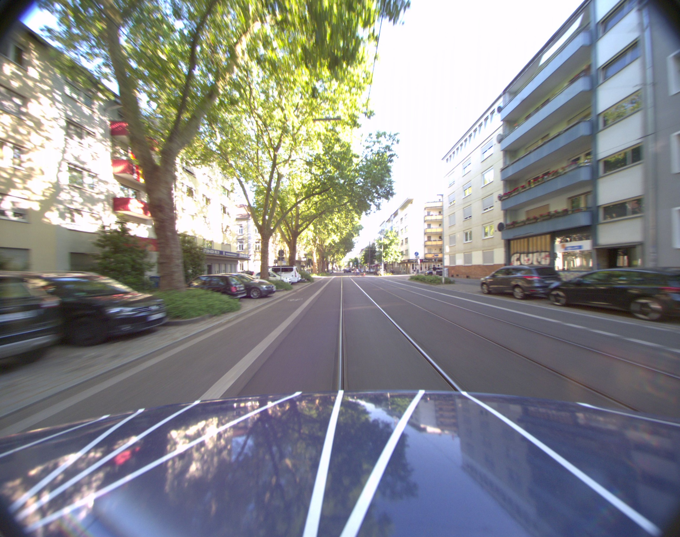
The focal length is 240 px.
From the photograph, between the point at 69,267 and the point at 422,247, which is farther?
the point at 422,247

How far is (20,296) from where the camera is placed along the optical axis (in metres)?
3.92

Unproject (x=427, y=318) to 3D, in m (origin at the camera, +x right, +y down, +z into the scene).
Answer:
(2.81, 1.56, 7.81)

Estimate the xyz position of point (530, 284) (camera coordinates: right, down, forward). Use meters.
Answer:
(8.92, 0.64, 11.27)

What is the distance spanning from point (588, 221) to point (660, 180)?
11.4ft

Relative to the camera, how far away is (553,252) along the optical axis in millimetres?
16987

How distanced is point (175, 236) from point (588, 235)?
22173mm

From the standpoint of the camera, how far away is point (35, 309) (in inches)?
155

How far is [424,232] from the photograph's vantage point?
53062 mm

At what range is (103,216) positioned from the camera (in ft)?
55.9

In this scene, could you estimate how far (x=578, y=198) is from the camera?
1617 cm

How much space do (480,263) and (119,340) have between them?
29.0m

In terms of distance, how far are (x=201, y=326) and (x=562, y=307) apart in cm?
1353

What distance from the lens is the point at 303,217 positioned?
34.2m

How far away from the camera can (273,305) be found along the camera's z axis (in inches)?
475

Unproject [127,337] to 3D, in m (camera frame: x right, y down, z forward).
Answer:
(-4.87, 1.50, 5.44)

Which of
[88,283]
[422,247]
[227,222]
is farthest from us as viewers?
[422,247]

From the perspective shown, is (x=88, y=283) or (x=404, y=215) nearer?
(x=88, y=283)

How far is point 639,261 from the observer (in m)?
12.0

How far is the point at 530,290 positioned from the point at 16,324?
15906 mm

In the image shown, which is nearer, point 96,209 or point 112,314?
point 112,314

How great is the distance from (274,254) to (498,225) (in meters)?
48.5

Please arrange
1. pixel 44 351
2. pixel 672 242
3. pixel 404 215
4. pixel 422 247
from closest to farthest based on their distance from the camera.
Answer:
pixel 44 351 → pixel 672 242 → pixel 422 247 → pixel 404 215
